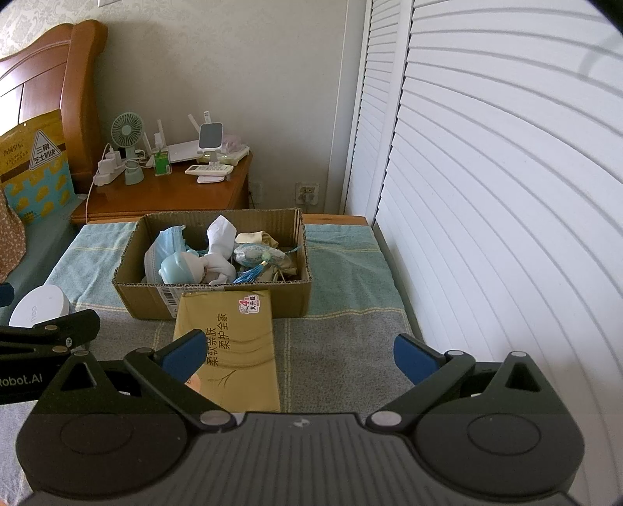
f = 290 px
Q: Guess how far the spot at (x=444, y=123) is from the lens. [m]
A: The camera is 0.276 m from the spot at (x=444, y=123).
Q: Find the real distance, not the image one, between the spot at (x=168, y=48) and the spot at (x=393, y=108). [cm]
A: They're about 77.7 cm apart.
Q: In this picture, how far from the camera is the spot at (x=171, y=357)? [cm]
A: It's 9.8 cm away.
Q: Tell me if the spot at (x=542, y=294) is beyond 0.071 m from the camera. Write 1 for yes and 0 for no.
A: 1
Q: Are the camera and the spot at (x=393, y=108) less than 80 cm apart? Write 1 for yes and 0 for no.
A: 1
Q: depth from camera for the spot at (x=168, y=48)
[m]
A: It's about 0.666 m away.
